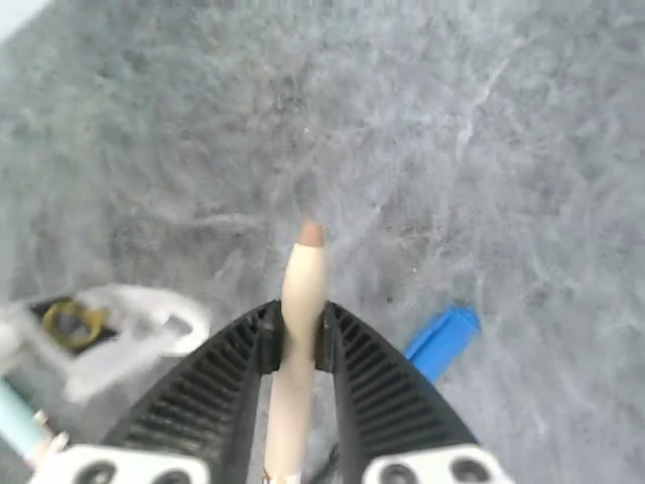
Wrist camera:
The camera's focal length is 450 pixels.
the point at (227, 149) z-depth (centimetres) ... 15.9
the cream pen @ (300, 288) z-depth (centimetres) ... 12.1
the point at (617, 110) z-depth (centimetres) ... 15.7
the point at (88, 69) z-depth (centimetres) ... 15.4
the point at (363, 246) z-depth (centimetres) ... 16.8
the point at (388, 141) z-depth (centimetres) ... 16.0
